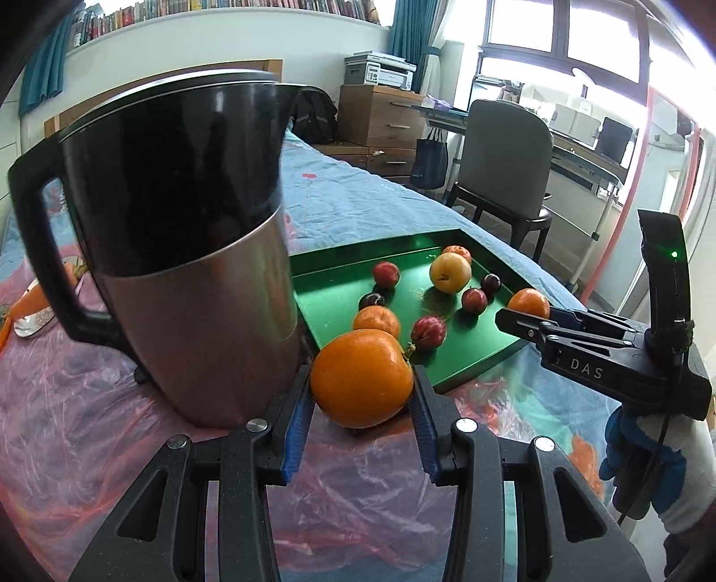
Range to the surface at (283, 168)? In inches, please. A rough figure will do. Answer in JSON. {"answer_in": 29}
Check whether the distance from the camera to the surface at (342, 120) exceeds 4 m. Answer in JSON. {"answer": false}
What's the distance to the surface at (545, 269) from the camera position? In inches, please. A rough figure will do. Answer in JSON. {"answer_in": 59}
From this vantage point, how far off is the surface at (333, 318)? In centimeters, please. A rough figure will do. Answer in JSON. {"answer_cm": 29}
